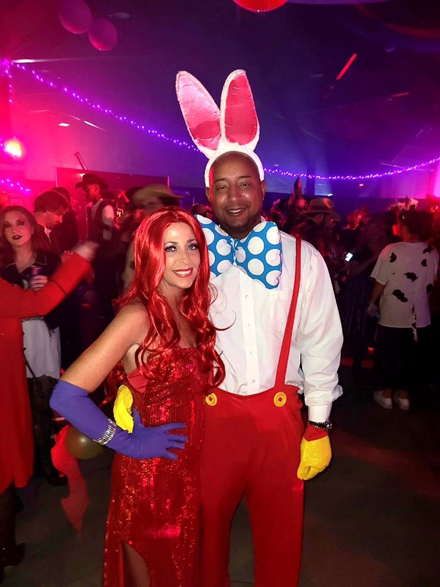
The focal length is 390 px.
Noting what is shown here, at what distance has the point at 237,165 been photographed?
1.45 m

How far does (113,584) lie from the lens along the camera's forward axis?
4.46ft

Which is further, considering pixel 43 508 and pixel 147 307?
pixel 43 508

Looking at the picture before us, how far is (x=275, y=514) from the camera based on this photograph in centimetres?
149

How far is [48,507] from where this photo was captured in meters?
2.52

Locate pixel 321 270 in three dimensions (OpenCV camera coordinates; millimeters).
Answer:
(394, -90, 1514)

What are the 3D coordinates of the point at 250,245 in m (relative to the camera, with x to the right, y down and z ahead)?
(0.11, -0.18, 1.42)

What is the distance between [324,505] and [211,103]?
2480 millimetres

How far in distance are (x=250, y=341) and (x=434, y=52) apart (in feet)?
25.4

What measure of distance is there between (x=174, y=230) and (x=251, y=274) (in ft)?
1.06

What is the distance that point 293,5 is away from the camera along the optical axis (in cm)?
655

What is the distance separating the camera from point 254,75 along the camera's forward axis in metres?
8.35

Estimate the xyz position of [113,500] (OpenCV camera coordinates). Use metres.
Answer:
(-0.36, 0.70, 1.33)

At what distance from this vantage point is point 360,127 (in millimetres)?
10508

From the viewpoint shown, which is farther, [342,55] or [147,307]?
[342,55]

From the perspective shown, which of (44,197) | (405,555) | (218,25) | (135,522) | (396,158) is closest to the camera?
(135,522)

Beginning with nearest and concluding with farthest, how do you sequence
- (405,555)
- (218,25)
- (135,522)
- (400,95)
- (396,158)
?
(135,522) → (405,555) → (218,25) → (400,95) → (396,158)

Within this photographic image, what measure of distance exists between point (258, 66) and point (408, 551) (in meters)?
8.45

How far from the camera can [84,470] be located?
2912mm

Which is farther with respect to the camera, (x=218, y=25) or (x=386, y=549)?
(x=218, y=25)

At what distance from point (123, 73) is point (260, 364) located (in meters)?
7.22

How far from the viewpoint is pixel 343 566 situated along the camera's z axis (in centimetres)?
209

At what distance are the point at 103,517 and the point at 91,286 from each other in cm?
251
